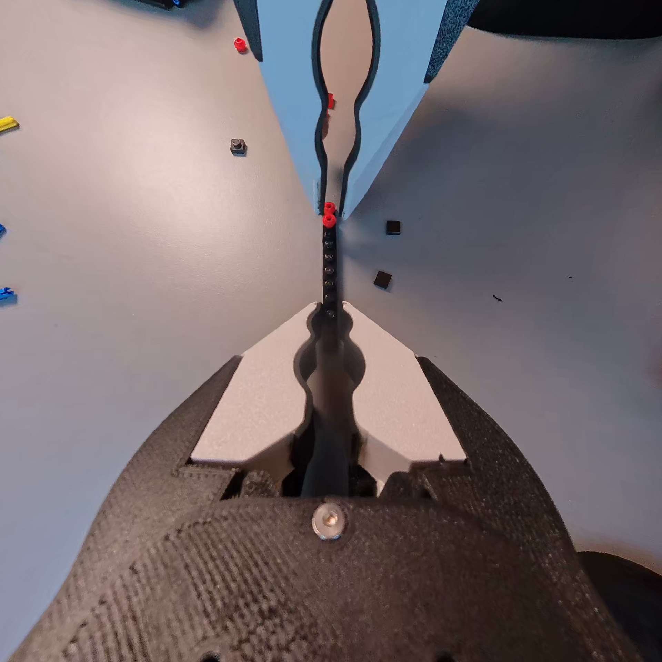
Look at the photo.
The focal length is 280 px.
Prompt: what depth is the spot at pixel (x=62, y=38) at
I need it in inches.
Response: 7.7 in

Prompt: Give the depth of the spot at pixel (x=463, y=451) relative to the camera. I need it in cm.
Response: 6.6 cm

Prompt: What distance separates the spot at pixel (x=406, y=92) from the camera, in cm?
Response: 10.5 cm

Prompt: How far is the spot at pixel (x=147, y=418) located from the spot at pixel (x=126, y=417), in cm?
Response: 1.1 cm

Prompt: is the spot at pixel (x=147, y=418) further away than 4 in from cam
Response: Yes

